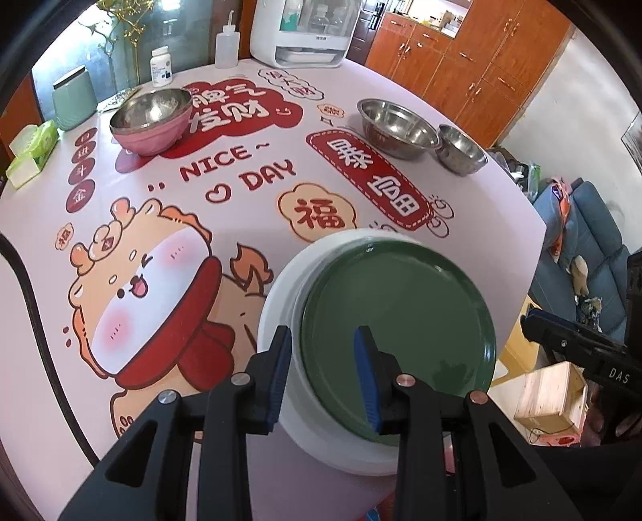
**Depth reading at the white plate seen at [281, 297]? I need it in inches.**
About 7.3 in

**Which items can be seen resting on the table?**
Plates, metal bowls, a pink bowl, bottles, a tissue pack, a small appliance

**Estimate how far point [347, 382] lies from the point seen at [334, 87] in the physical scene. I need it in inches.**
About 23.1 in

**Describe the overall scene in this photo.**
A black two-fingered gripper reaches over a table with a pale pink cover printed with a cartoon animal in a red scarf. A green plate, several bowls and some bottles sit on it. Wooden cabinets and a blue sofa are visible in the background.

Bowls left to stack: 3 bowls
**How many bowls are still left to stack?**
3 bowls

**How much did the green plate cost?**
Can't tell from the photo

